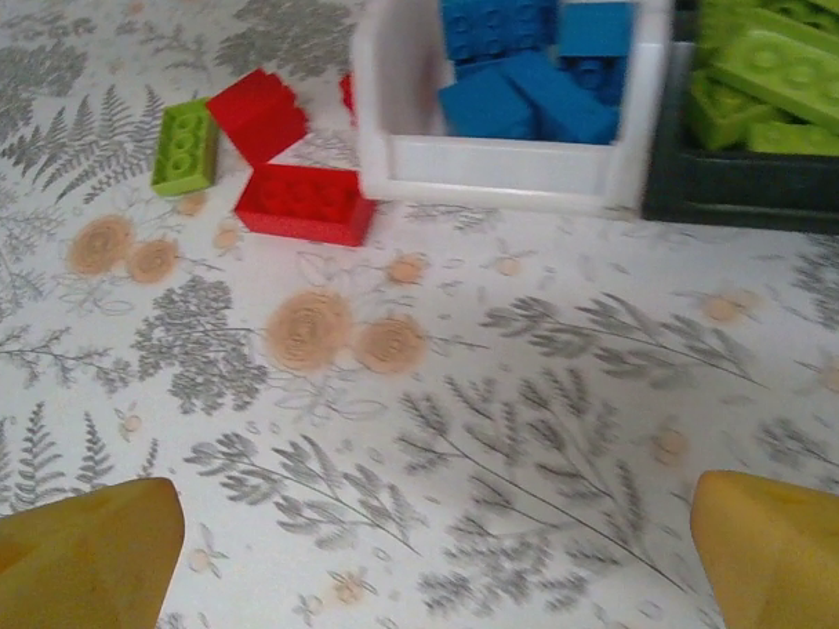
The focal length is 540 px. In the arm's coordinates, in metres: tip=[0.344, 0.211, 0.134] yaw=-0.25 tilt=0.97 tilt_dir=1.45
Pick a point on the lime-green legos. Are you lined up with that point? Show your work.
Lime-green legos: at (778, 64)
Going straight down, the gripper lands at: (499, 555)
Offset right in the image ≈ 0.138 m
Offset up in the image ≈ 0.182 m
Image right, in the arm's axes = (cos(yaw), sin(yaw)) = (cos(-0.25), sin(-0.25)) = (0.969, -0.247)
Image up, in the arm's axes = (-sin(yaw), cos(yaw)) = (0.247, 0.969)
Move = offset right · image right + offset up · image up = 0.138 · (0.969, -0.247) + 0.182 · (0.247, 0.969) = (0.179, 0.142) m
New position = tip + move = (0.344, 0.211) + (0.179, 0.142) = (0.523, 0.353) m
Length of the move = √(0.179² + 0.142²) = 0.228 m
Lined up (within 0.02 m)? 0.228 ≥ 0.02, so no
